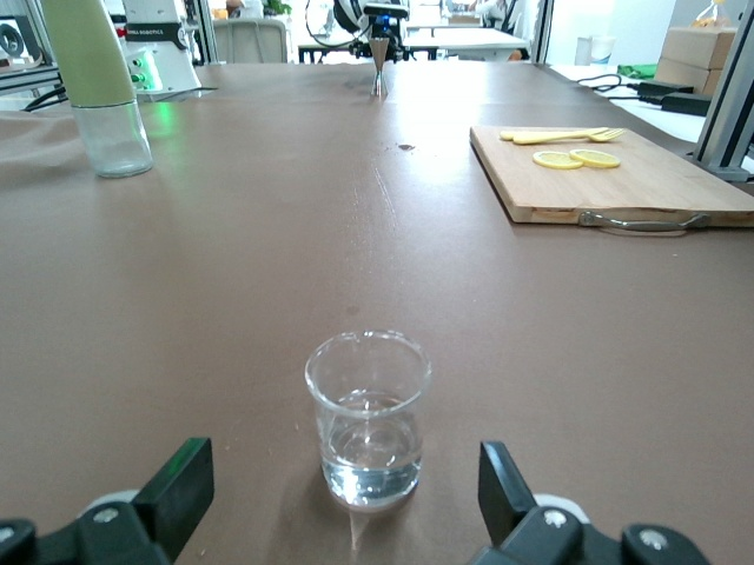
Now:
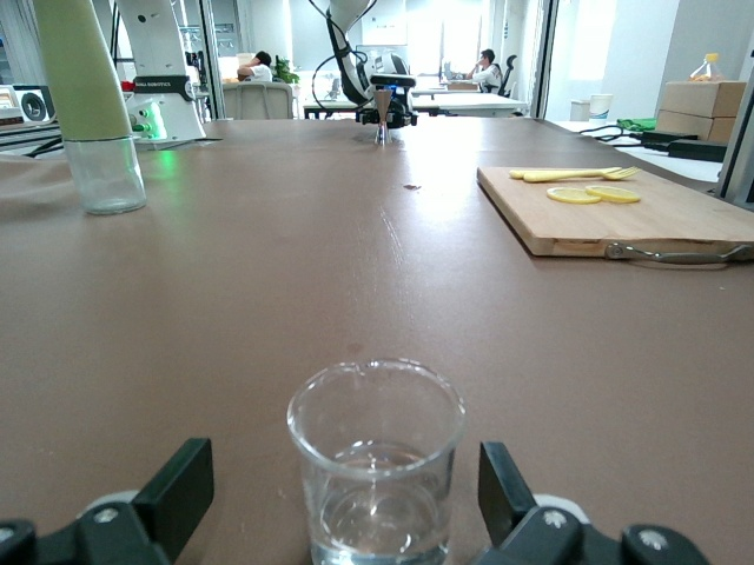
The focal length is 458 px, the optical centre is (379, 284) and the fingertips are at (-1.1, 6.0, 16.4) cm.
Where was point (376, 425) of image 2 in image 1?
[369, 376]
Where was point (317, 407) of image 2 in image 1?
[325, 366]
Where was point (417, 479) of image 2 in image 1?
[398, 416]
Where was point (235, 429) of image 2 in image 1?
[257, 378]
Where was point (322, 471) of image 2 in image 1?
[329, 412]
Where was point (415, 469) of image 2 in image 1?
[396, 409]
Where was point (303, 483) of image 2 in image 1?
[316, 419]
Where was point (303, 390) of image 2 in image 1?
[314, 355]
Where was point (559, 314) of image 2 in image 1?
[529, 280]
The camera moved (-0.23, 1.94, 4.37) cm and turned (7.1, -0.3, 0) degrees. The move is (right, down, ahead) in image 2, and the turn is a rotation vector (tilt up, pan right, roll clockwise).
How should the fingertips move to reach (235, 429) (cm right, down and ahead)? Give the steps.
Same point in image 1: (257, 378)
Lens distortion: small, but there's too little parallax to triangulate reliably
Estimated depth ≈ 20.2 cm
Right of the camera = (x - centre x) * depth / focal length = (235 - 379) * 20.2 / 458 = -6.4 cm
Down from the camera = (y - centre y) * depth / focal length = (429 - 284) * 20.2 / 458 = 6.4 cm
From the fingertips = (right, down, depth) - fingertips = (-6.4, 6.4, 20.2) - (-1.1, 6.0, 16.4) = (-5.3, 0.4, 3.8) cm
Is that point where the fingertips would close? no
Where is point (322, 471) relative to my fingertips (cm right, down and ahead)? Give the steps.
Same point in image 1: (329, 412)
Lens distortion: small
Without the rotation = (329, 412) rotated by (-7.1, 0.3, 0) degrees = (329, 476)
Parallax in x = 329 - 322 = 7 px, too small to triangulate
Estimated depth ≈ 16.0 cm
Right of the camera = (x - centre x) * depth / focal length = (322 - 379) * 16.0 / 458 = -2.0 cm
Down from the camera = (y - centre y) * depth / focal length = (471 - 284) * 16.0 / 458 = 6.5 cm
From the fingertips = (right, down, depth) - fingertips = (-2.0, 6.5, 16.0) - (-1.1, 6.0, 16.4) = (-0.9, 0.5, -0.4) cm
Is that point where the fingertips would close? yes
